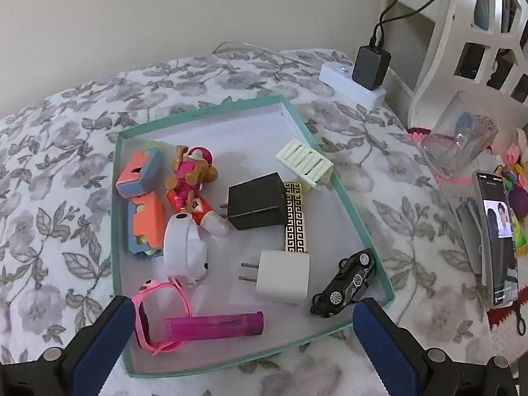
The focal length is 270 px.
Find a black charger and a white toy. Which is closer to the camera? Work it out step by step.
Black charger: at (259, 201), depth ≈ 23.1 cm
White toy: at (186, 249), depth ≈ 20.3 cm
Depths: 20.3 < 23.1
Closer to the camera: white toy
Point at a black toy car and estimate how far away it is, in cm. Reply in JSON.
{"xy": [345, 283], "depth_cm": 19.9}
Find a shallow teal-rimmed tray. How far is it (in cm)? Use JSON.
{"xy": [339, 224], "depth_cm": 25.7}
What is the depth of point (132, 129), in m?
0.31
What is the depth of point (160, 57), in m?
0.48
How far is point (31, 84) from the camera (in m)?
0.44
